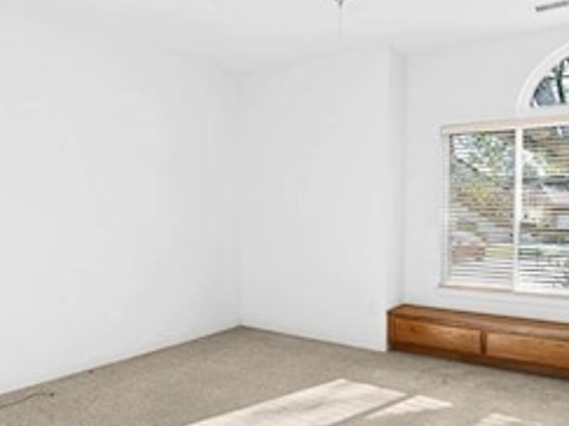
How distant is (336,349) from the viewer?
17.2ft

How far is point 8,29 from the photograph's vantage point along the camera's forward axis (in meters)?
3.67

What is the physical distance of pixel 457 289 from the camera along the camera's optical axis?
5314 mm

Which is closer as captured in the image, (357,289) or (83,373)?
(83,373)

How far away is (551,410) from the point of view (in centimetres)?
390

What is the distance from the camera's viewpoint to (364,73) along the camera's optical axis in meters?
5.33

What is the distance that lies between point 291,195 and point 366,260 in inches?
37.7

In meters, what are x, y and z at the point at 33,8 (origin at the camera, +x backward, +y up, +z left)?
(-3.83, 1.39, 1.71)

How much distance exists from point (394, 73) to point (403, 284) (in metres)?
1.86

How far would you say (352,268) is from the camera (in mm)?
5377

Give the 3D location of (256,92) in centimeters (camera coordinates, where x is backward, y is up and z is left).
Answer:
(-591, 120, 32)

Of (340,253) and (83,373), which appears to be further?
(340,253)

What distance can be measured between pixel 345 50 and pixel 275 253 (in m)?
1.99

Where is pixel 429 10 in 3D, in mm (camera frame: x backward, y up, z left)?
(-4322, 1415, -972)

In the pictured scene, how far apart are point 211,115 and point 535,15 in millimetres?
2737

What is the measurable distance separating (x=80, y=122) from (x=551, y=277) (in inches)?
151

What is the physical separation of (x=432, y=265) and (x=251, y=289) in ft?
5.66

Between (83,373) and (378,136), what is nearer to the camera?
(83,373)

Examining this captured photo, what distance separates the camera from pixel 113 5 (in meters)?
3.92

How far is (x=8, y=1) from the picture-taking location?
3.67 m

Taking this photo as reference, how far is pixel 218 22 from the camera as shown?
4.37m
